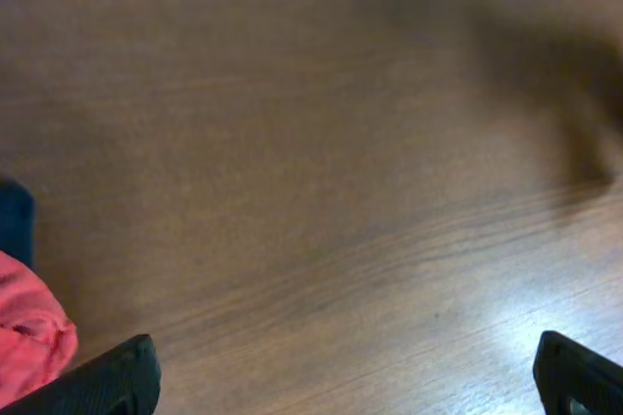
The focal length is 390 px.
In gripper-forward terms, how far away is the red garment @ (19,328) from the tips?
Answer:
About 0.085 meters.
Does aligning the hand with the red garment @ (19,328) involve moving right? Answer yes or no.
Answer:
No.
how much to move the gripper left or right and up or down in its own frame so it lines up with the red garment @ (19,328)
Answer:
0.173 meters left; 0.070 meters down.
